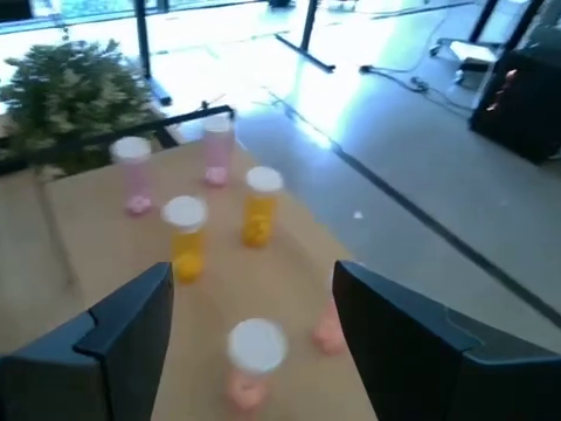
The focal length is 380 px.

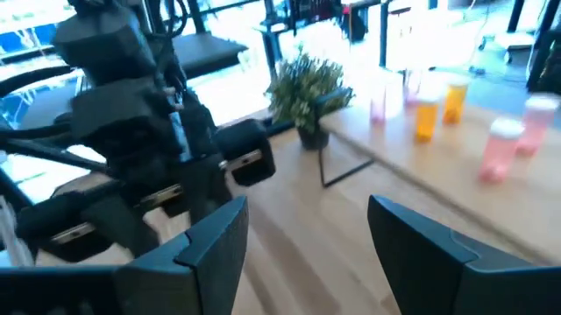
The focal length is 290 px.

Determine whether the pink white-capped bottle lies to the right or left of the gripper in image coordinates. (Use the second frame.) right
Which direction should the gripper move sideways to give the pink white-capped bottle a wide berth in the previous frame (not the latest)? right
